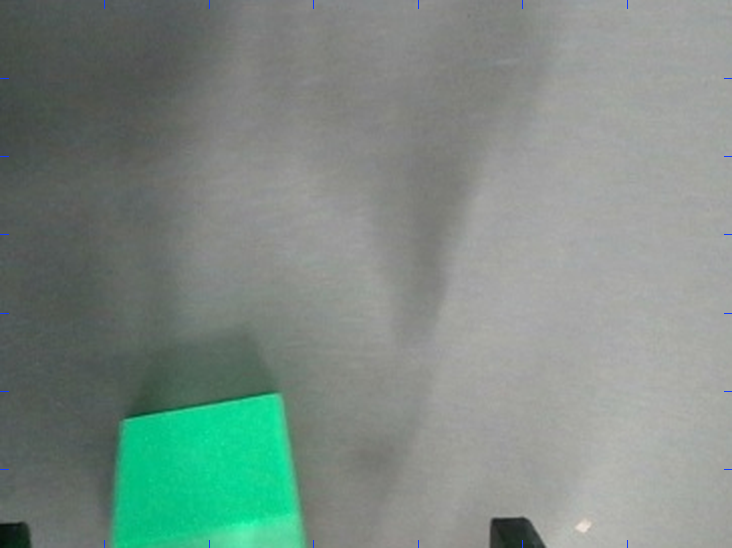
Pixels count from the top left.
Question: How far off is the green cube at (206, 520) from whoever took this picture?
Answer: 14.4 centimetres

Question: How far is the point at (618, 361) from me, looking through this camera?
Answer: 19.3 centimetres

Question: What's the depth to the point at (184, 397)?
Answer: 17.1 centimetres

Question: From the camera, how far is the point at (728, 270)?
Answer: 18.4 centimetres

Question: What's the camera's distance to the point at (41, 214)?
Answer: 14.0 centimetres

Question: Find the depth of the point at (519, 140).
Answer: 15.3 centimetres

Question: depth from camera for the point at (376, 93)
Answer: 14.1 centimetres

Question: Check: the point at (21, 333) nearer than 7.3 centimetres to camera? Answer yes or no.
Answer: no

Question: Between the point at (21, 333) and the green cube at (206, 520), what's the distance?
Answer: 5.4 centimetres

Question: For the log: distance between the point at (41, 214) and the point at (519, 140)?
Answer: 9.1 centimetres

